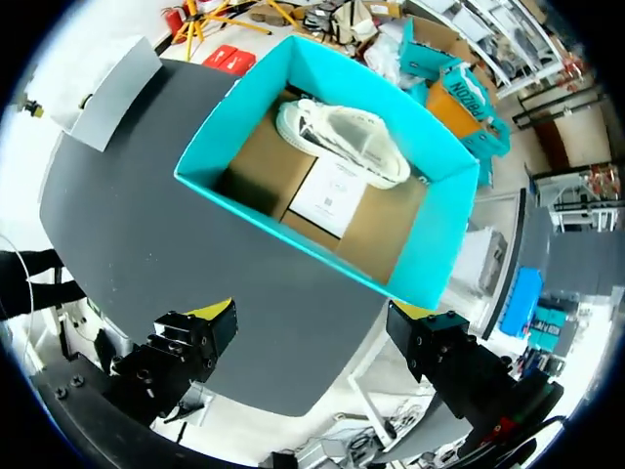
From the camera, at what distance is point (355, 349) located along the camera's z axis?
39.5 cm

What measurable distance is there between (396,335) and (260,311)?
1.031 ft

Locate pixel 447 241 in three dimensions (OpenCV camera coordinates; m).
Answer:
(0.225, 0.016, 0.295)

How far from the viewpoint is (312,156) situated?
1.238 feet

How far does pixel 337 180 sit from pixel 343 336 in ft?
1.042

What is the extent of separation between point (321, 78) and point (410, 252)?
373 mm

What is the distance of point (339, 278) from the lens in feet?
1.270

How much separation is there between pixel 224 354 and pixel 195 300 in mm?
128

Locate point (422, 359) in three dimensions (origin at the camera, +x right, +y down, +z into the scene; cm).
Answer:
(4.8, 5.6, 6.9)

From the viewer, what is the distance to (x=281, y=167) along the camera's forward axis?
36.7cm

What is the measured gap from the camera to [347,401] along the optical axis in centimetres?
89.1

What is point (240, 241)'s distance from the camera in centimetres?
35.6

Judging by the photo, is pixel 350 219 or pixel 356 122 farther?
pixel 350 219

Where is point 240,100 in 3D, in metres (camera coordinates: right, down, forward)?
(-0.105, -0.189, 0.240)

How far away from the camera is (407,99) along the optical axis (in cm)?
25.8

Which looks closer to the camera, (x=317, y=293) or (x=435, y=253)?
(x=435, y=253)

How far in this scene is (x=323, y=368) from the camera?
1.254 ft

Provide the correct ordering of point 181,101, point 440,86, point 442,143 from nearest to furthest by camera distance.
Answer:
point 442,143, point 181,101, point 440,86

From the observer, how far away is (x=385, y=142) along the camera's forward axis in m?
0.327

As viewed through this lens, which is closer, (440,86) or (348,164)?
(348,164)

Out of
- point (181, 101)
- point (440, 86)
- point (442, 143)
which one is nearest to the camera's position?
point (442, 143)

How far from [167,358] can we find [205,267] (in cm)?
33.1

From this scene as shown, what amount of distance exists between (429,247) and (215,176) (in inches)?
15.65
